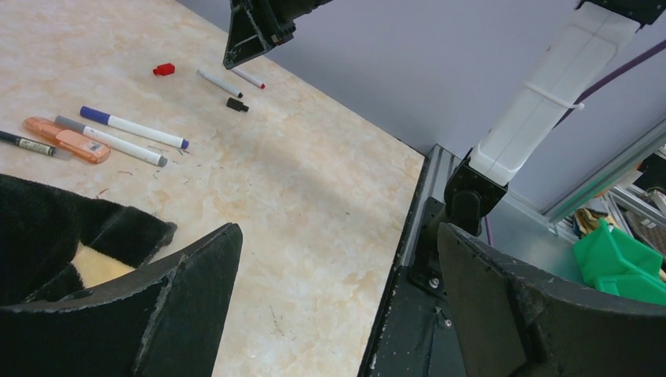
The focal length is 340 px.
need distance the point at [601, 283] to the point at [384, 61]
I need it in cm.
57.8

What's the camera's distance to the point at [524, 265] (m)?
0.098

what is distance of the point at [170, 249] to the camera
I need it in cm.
33.8

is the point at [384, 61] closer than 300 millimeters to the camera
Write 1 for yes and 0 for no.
0

